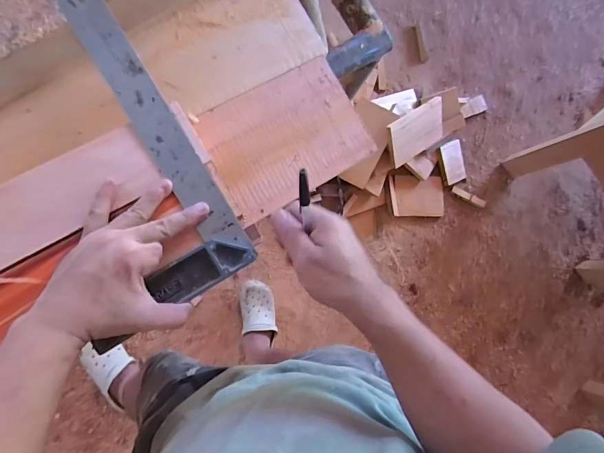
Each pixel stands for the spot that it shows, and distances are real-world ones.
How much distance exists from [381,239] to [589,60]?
1076 millimetres

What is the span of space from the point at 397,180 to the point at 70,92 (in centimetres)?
108.0

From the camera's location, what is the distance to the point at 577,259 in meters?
1.52

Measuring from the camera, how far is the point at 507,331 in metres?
1.44

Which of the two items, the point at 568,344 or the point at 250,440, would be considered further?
the point at 568,344

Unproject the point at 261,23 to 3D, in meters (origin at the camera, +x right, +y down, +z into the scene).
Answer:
(-0.054, -0.270, 0.510)

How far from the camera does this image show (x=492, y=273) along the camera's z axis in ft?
4.67

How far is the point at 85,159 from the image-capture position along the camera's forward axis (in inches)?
15.71

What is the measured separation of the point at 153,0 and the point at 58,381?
0.44 metres

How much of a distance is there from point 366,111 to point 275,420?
106.8cm

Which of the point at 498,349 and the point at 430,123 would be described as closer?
the point at 430,123

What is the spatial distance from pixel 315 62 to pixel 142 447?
585mm

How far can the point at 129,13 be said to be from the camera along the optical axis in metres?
0.47

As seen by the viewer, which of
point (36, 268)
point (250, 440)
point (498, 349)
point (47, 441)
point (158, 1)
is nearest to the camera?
point (250, 440)

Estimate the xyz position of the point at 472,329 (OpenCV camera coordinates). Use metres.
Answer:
(0.633, 0.381, 1.421)

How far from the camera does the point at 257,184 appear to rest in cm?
49.1

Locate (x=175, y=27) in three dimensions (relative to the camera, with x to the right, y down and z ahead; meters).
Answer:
(-0.160, -0.253, 0.487)

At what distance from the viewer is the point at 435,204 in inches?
54.85

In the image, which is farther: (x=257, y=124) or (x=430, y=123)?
(x=430, y=123)

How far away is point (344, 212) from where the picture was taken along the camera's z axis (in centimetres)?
132.6

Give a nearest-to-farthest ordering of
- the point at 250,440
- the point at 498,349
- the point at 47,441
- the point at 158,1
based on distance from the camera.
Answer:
the point at 250,440, the point at 158,1, the point at 47,441, the point at 498,349

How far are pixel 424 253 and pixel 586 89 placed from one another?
900 millimetres

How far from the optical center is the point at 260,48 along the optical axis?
50.4 cm
